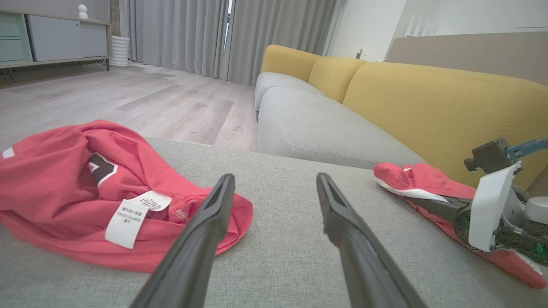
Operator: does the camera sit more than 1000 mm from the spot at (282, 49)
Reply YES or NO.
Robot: YES
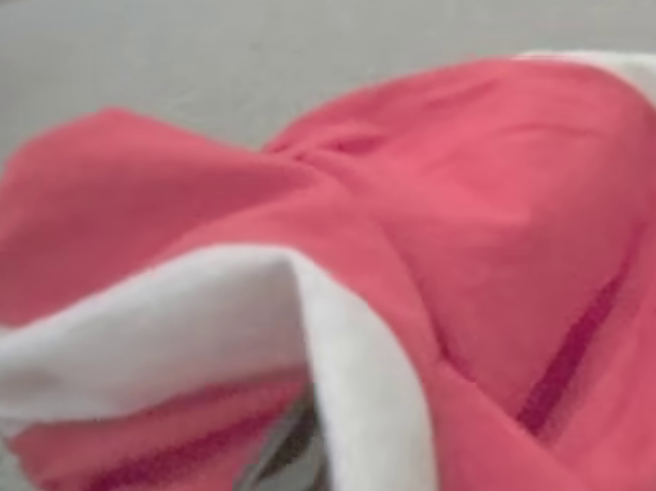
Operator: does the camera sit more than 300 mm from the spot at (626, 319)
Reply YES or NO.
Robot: NO
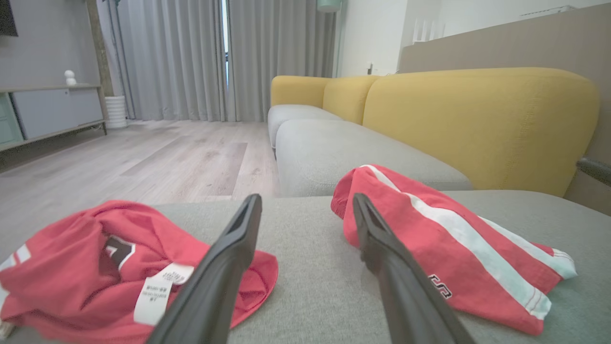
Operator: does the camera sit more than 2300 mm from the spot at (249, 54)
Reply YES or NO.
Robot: YES
